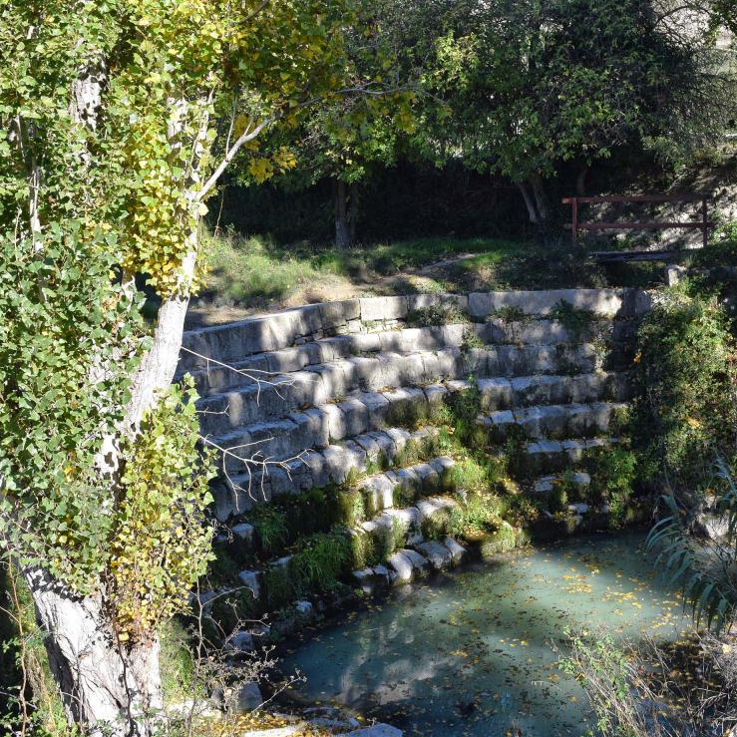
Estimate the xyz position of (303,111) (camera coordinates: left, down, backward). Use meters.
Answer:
(0.50, -1.97, -7.36)

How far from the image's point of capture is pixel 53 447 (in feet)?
18.0

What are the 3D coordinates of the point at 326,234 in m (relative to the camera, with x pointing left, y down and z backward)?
(0.77, -2.46, -17.68)

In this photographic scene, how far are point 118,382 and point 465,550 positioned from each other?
5.49 meters

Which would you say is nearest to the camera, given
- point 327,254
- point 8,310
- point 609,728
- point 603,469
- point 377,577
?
point 8,310

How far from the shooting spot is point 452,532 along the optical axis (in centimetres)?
1049

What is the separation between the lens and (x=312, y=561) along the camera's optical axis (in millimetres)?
9005

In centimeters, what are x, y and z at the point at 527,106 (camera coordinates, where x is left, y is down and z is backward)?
(-247, -409, -1497)

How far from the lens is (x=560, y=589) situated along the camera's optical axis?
9451 mm

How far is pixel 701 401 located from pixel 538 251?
11.4 ft

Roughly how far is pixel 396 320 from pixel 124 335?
22.0 feet

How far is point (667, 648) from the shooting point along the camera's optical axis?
7923 mm

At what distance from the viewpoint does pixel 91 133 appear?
5766 millimetres

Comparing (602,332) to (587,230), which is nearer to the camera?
(602,332)

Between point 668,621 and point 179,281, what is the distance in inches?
210

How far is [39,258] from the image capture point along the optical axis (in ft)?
18.0

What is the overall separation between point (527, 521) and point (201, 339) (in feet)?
13.9

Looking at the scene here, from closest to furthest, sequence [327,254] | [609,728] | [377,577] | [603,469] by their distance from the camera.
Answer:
[609,728], [377,577], [603,469], [327,254]

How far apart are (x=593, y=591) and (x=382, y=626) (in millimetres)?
2167

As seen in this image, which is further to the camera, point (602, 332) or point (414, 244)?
point (414, 244)

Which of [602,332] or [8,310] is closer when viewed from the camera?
[8,310]

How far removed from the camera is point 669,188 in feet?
53.5

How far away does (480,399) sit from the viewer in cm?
1176
